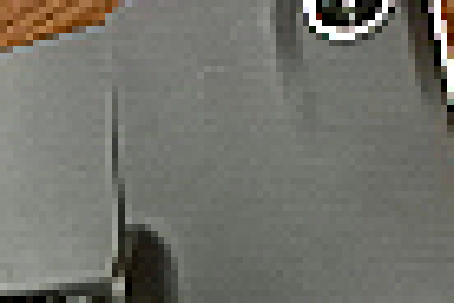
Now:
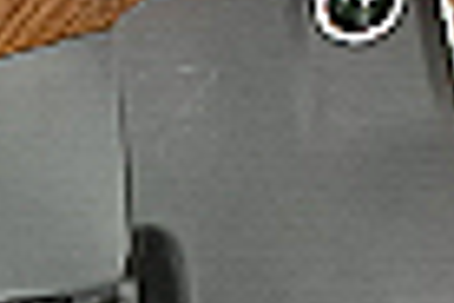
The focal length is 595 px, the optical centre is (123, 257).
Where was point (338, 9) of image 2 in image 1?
moved
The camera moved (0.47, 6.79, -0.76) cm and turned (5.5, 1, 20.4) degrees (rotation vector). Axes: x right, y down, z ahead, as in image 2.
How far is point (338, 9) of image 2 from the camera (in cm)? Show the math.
In image 1: it moved, so can't triangulate
Depth by eye ≈ 39.2 cm
